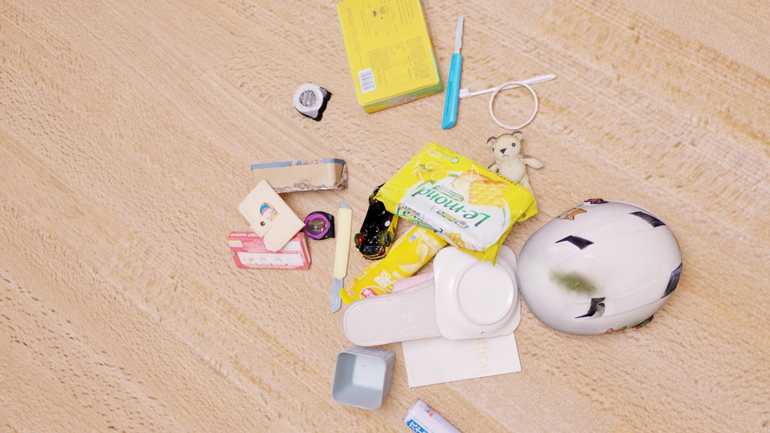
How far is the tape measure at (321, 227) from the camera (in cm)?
106.4
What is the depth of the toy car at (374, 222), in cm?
101.7
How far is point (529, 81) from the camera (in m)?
1.008
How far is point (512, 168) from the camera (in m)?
0.946
